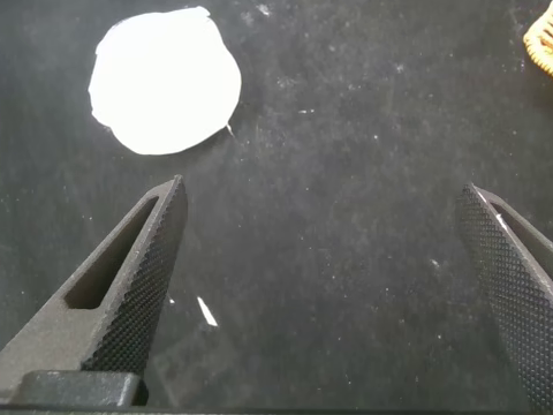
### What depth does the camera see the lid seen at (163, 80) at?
The depth is 29.3 cm.

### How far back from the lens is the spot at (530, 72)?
Close to 24.2 cm.

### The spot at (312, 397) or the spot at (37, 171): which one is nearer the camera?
It's the spot at (312, 397).

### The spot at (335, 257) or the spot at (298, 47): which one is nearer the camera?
That would be the spot at (335, 257).

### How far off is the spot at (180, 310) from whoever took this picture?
I'd say 23.3 cm.

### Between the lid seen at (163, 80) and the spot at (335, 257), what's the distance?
Around 19.1 cm, point to point.

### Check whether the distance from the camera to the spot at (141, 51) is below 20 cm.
No

